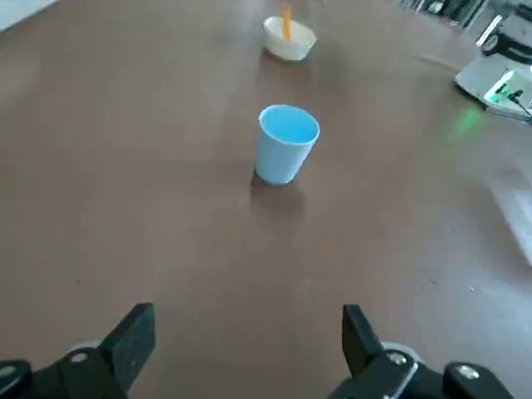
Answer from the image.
gripper opening for the small light-blue cylindrical plastic cup at pixel (288, 129) ... 6.7 cm
the small light-blue cylindrical plastic cup at pixel (288, 129) long side ... 10.3 cm
viewer distance to the small light-blue cylindrical plastic cup at pixel (288, 129) ... 43.8 cm
